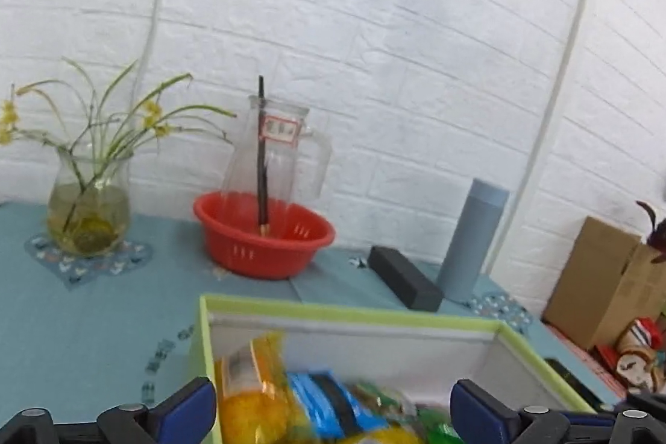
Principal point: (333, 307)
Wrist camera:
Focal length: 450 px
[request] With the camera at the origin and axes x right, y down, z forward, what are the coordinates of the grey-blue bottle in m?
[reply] 0.210, -0.105, 0.617
